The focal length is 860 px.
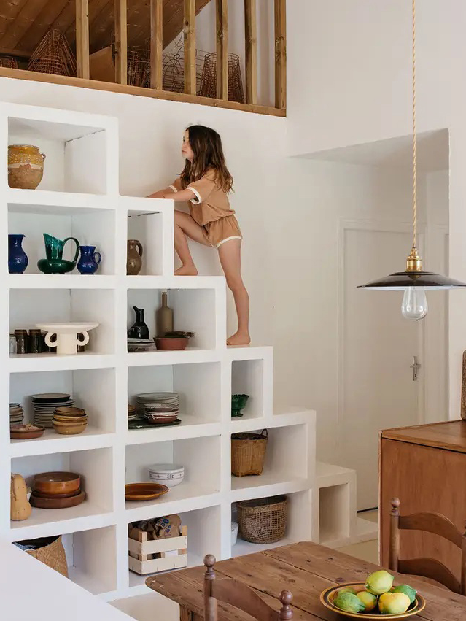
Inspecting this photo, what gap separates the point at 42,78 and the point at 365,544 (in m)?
3.31

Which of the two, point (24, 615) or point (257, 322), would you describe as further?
point (257, 322)

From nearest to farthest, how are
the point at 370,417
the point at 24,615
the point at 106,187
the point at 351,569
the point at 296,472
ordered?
1. the point at 24,615
2. the point at 351,569
3. the point at 106,187
4. the point at 296,472
5. the point at 370,417

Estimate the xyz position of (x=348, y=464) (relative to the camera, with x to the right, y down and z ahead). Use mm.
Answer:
(805, 1074, 6015)

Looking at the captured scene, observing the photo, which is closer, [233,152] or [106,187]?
[106,187]

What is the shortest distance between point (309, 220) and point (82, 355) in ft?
6.97

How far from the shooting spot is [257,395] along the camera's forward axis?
4.92 meters

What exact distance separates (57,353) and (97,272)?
0.47 metres

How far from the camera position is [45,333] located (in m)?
4.42

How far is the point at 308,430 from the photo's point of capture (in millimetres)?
5043

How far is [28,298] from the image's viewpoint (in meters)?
4.58

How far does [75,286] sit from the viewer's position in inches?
163

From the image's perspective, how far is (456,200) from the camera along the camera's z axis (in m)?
4.48

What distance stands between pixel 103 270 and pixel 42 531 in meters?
1.31

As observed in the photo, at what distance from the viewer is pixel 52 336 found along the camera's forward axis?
4.34 metres

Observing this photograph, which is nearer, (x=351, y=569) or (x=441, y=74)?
(x=351, y=569)

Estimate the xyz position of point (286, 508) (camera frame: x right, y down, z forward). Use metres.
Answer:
(0.32, 1.18, 5.15)

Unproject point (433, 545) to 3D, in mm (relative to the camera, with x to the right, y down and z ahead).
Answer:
(897, 1050, 3855)

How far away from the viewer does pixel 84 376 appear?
4.60 meters

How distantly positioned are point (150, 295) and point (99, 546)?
4.69 ft

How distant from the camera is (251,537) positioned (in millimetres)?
4977

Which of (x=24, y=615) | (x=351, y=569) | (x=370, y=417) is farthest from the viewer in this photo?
(x=370, y=417)

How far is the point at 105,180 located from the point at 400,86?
176 cm
